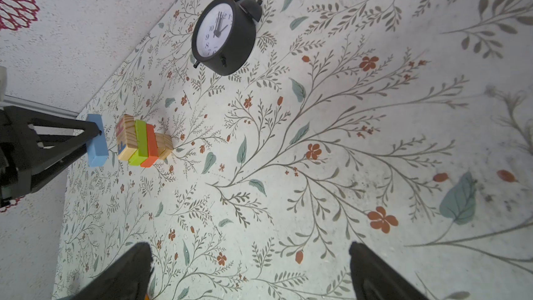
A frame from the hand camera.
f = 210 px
Query: Tell me the sideways offset of the round black clock relative to the end effector. (in cm)
Result: 3.4 cm left
Query: how far ahead along the gripper direction is the round black clock
(in cm)
Result: 24.0 cm
